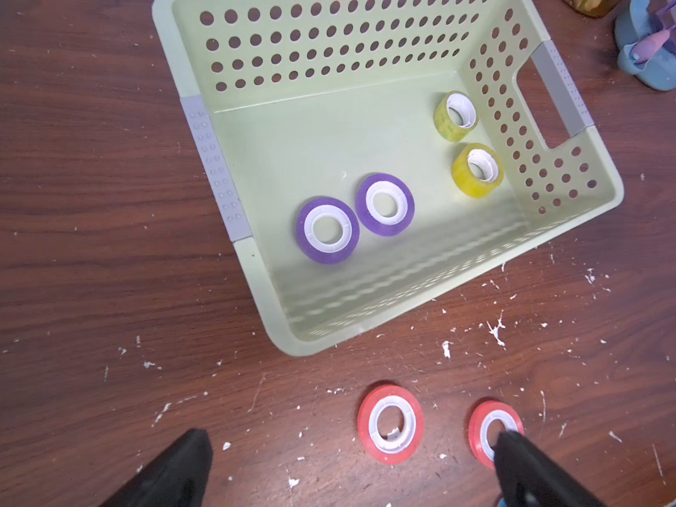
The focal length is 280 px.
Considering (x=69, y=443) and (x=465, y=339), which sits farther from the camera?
(x=465, y=339)

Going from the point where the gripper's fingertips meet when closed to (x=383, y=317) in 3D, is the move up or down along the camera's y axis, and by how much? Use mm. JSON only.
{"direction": "up", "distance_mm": 21}

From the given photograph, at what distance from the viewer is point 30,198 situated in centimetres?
21.6

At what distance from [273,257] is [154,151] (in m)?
0.124

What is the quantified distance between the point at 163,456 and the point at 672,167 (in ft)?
2.129

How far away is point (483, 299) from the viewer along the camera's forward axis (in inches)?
10.70

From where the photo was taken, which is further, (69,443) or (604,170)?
(604,170)

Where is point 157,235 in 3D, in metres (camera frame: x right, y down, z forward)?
(-0.136, -0.011, 0.226)

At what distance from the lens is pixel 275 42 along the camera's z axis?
0.770 feet

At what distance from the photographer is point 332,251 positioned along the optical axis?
24.2 centimetres

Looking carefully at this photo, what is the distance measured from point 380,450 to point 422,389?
0.057 metres

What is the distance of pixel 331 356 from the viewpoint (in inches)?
8.97

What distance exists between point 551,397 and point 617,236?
0.721 ft

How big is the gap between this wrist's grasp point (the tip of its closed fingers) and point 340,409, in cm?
14.1

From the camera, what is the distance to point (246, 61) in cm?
23.7

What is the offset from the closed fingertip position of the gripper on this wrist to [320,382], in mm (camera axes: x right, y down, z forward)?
(-19, 40, 129)

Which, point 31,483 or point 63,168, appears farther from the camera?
point 63,168

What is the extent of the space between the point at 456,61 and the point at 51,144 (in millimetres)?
383

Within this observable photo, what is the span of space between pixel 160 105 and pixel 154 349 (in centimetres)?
18.6

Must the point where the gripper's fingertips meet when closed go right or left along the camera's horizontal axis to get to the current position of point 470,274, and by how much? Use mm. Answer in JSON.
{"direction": "right", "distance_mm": 77}

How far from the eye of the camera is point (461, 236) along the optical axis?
0.282 metres

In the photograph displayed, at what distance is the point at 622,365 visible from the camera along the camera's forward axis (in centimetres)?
29.0

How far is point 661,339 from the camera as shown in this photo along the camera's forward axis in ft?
1.026

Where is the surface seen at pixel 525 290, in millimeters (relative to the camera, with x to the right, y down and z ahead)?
(197, 37, 285)

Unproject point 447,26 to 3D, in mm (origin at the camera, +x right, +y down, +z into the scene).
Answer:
(111, -211, 293)
